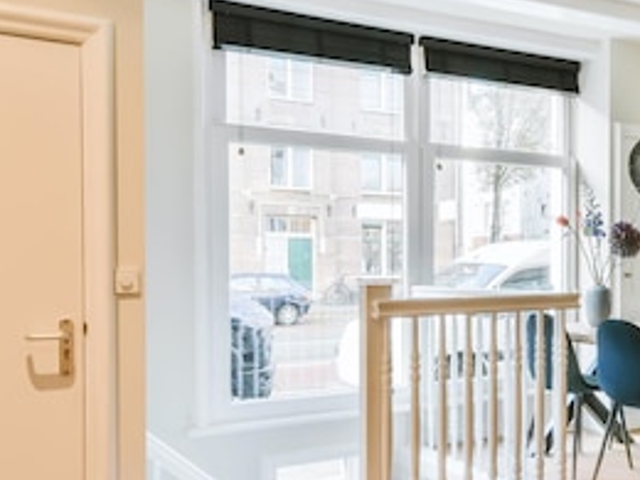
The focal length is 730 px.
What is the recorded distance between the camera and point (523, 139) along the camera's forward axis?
4.94 metres

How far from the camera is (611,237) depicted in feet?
14.5

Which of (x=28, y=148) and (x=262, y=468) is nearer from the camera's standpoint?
(x=28, y=148)

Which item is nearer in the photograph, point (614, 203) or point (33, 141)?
point (33, 141)

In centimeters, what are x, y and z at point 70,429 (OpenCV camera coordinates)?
(-80, 62, 246)

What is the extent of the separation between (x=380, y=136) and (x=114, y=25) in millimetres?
2182

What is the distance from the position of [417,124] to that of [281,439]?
208 cm

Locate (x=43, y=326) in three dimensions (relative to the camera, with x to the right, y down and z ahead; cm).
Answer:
(-87, 28, 244)

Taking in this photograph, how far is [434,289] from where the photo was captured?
161 inches

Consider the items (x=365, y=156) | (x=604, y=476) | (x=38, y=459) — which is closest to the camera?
(x=38, y=459)

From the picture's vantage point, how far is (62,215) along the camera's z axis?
248 cm

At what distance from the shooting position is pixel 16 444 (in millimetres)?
2403

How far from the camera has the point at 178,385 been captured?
155 inches

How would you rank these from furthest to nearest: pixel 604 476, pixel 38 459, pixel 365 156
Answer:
pixel 365 156, pixel 604 476, pixel 38 459

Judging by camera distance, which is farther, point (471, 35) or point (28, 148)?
point (471, 35)

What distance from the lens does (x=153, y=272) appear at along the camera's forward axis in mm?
3866

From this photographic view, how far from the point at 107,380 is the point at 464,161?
2.95 metres

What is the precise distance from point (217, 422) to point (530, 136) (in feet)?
9.24

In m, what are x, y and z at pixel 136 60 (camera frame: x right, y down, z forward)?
(-0.60, -0.60, 2.62)

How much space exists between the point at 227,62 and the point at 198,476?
2.19 meters

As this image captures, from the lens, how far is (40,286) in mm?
2444

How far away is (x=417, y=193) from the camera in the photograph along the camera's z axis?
15.0 ft

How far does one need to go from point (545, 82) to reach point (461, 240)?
121cm
